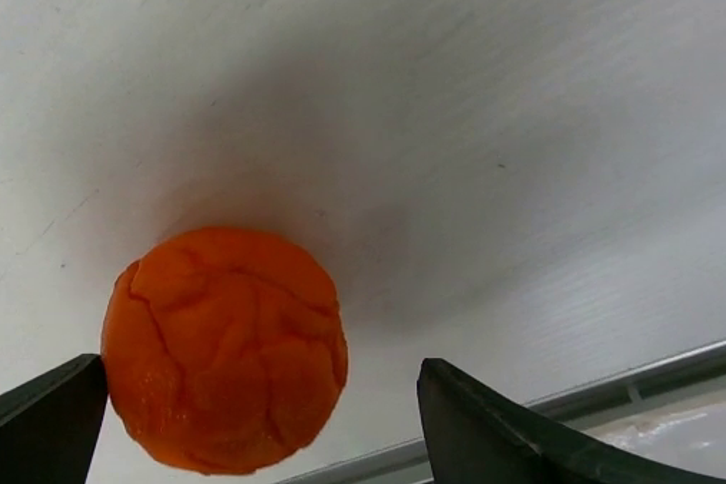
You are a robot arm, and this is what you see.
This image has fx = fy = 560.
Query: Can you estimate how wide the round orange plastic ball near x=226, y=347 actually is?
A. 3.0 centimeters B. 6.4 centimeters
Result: B
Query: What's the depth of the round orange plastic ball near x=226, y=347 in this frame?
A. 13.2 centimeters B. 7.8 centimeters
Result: A
